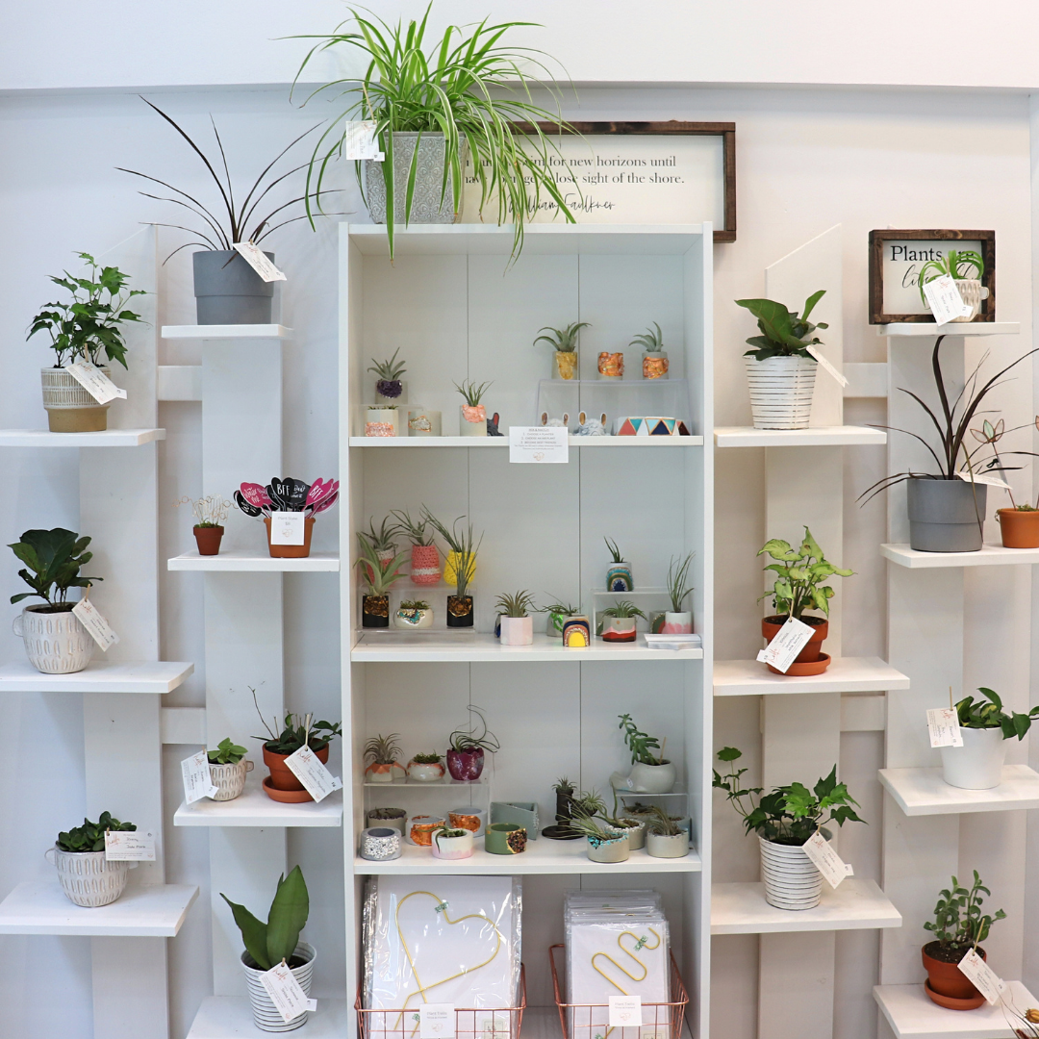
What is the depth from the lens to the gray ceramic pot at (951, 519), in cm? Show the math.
Edge pixels: (908, 515), (985, 515)
Actual size across the line of sight ≈ 16.9 cm
Size in the image = 985 - 908 = 77 px
Focal length ≈ 980 px
Depth = focal length · actual size / size in the image = 980 · 16.9 / 77 = 215.1 cm
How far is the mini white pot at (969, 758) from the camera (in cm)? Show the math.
Edge pixels: (940, 749), (1006, 749)
Actual size across the line of sight ≈ 15.0 cm
Size in the image = 1006 - 940 = 66 px
Depth = focal length · actual size / size in the image = 980 · 15.0 / 66 = 222.7 cm
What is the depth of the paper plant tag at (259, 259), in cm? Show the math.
Edge pixels: (240, 242), (277, 281)
Actual size across the line of sight ≈ 11.1 cm
Size in the image = √((277 - 240)² + (281 - 242)²) = 54 px
Depth = focal length · actual size / size in the image = 980 · 11.1 / 54 = 201.4 cm
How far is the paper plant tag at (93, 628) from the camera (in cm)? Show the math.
Edge pixels: (77, 602), (111, 645)
Actual size across the line of sight ≈ 12.3 cm
Size in the image = √((111 - 77)² + (645 - 602)²) = 55 px
Depth = focal length · actual size / size in the image = 980 · 12.3 / 55 = 219.2 cm
